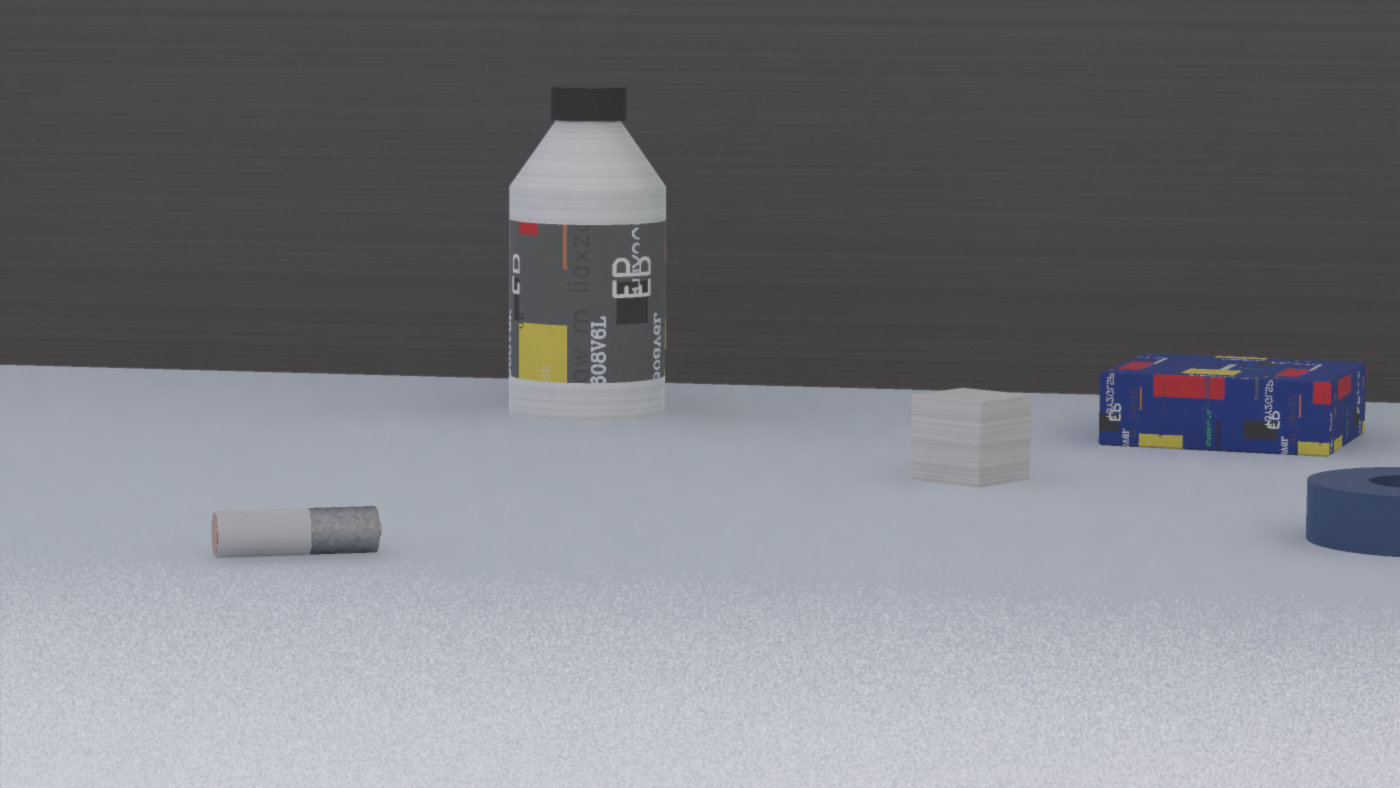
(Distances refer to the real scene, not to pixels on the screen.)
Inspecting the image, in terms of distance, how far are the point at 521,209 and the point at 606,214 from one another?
0.117 ft

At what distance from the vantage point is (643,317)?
156.5 cm

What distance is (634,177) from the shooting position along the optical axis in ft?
5.118

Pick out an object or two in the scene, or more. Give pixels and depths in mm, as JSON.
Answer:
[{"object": "cube", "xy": [970, 437], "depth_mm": 1386}, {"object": "battery", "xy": [295, 531], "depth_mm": 1218}]

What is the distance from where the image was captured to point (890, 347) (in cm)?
181.9

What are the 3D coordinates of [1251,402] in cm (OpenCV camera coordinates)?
(20.4, 0.3, 148.0)

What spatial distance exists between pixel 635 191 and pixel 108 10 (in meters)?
0.406

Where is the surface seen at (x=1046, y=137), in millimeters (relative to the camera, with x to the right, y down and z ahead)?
(155, -115, 1797)

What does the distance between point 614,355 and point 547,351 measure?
0.086 feet

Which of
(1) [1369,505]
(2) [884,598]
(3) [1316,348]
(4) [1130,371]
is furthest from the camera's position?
(3) [1316,348]

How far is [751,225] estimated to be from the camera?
5.981 ft

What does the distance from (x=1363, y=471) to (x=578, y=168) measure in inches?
15.22

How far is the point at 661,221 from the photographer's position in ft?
5.158

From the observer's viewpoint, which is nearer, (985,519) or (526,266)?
(985,519)

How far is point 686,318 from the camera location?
1833 millimetres

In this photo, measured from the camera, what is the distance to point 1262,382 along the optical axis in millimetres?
1478

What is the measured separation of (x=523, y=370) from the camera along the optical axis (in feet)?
5.150

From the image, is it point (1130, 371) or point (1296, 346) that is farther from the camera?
point (1296, 346)
